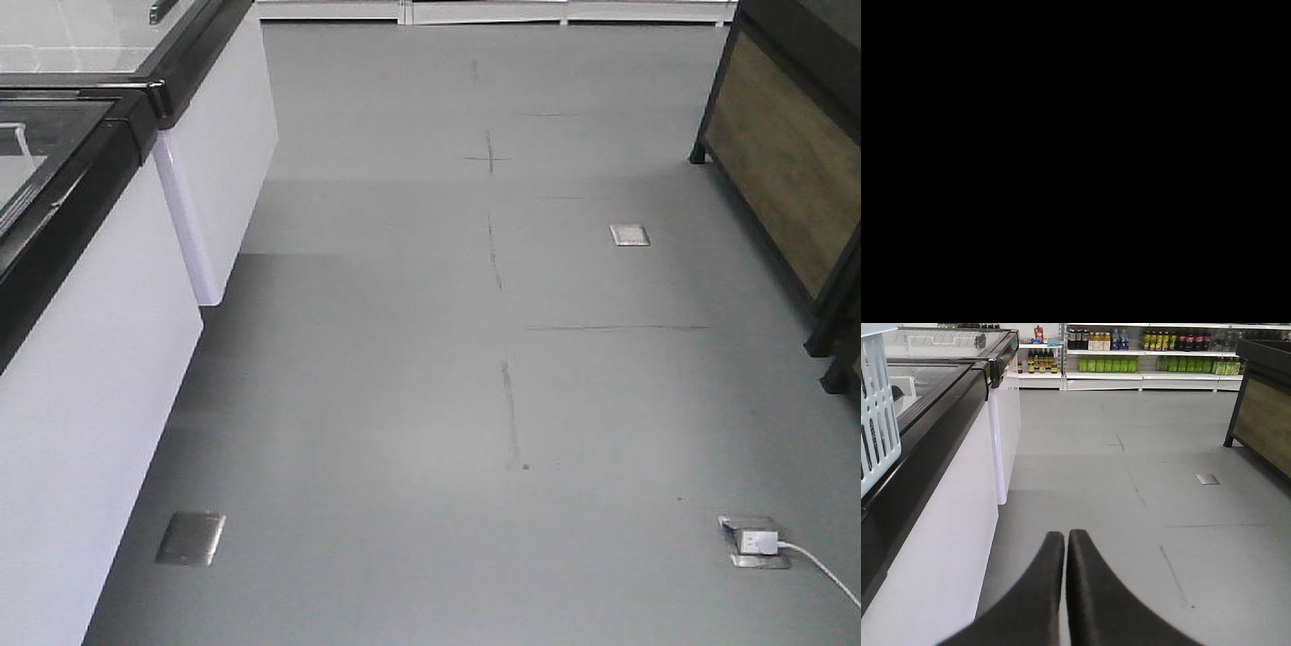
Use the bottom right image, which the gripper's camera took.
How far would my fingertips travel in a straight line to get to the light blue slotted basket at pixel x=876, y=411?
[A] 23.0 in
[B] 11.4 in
B
